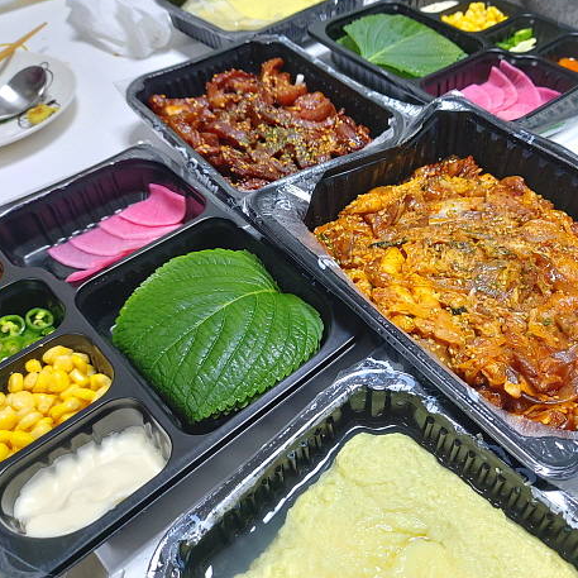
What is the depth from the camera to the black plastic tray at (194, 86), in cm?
48.9
